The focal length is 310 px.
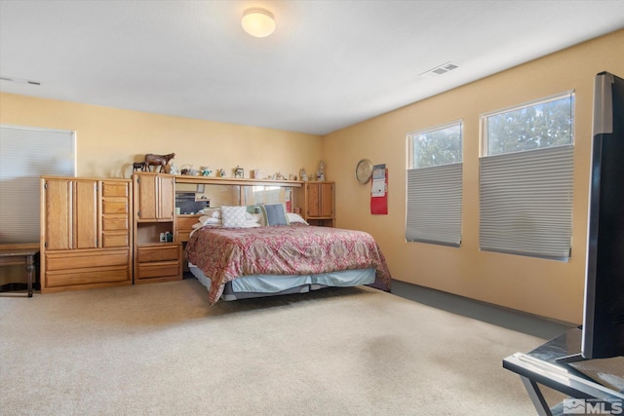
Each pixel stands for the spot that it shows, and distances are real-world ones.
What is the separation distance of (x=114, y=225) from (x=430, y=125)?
181 inches

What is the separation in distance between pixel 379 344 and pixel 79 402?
78.6 inches

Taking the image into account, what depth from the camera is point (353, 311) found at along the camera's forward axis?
3318 mm

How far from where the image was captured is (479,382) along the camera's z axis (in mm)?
1962

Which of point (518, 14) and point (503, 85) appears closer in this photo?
point (518, 14)

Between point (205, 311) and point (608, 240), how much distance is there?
133 inches

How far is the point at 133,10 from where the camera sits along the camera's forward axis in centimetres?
236

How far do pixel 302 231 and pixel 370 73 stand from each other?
209 centimetres

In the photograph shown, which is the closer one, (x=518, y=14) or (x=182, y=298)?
(x=518, y=14)

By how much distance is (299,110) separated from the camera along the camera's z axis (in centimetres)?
485

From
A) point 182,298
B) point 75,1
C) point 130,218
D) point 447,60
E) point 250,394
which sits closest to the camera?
point 250,394

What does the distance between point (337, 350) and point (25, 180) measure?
15.7 feet

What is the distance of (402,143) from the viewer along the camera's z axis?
470 cm

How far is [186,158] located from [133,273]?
1.98 m

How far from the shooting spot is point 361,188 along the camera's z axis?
554 centimetres

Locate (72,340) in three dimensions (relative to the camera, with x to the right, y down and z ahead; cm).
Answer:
(-196, 109, 255)

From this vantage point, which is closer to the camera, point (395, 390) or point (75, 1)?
point (395, 390)

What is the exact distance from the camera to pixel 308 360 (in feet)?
7.34

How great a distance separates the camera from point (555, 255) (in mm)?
2990

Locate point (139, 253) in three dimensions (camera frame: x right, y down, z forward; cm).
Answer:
(-249, 66, 450)

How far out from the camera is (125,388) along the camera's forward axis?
74.1 inches

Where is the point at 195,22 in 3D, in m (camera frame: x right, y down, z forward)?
(-0.94, -1.50, 2.51)

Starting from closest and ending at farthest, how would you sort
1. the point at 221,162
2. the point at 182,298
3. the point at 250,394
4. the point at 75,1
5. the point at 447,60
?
the point at 250,394, the point at 75,1, the point at 447,60, the point at 182,298, the point at 221,162
